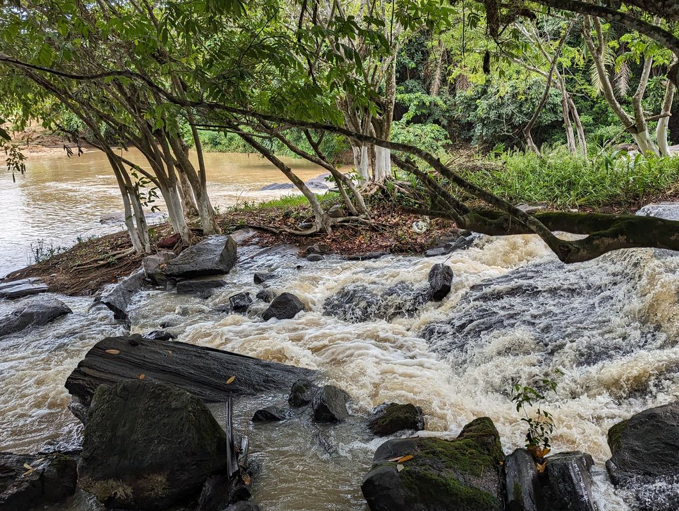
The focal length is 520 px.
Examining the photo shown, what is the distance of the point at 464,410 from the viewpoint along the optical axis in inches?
185

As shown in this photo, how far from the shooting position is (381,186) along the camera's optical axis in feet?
40.2

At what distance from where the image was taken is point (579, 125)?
1348 cm

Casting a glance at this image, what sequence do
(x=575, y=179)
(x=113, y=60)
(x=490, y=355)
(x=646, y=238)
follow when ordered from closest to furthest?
1. (x=646, y=238)
2. (x=490, y=355)
3. (x=113, y=60)
4. (x=575, y=179)

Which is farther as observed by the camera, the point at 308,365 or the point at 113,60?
the point at 113,60

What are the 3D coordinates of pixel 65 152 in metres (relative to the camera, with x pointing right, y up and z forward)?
(-17.87, 6.69, 35.65)

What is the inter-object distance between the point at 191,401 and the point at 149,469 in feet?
1.84

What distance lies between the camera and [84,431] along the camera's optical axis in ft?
14.5

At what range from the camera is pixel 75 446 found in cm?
463

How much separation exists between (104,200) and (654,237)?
2030 cm

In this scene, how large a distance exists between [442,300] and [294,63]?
389 centimetres

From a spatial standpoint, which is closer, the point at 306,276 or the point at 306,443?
the point at 306,443

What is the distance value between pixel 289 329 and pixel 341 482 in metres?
3.32

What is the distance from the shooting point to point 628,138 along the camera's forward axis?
60.5 feet

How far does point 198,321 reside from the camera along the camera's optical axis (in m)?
7.57

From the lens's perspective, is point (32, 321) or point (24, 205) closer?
point (32, 321)

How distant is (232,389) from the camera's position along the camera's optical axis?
537 cm

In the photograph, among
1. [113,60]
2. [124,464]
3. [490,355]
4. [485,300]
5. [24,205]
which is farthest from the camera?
[24,205]

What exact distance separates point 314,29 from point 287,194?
1514cm

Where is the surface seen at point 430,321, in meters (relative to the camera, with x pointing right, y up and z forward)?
(1.20, -0.87, 6.71)

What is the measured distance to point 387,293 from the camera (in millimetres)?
7602

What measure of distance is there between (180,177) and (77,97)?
3918mm

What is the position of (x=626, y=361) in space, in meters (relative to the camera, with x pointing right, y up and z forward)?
(2.74, -1.01, 4.77)
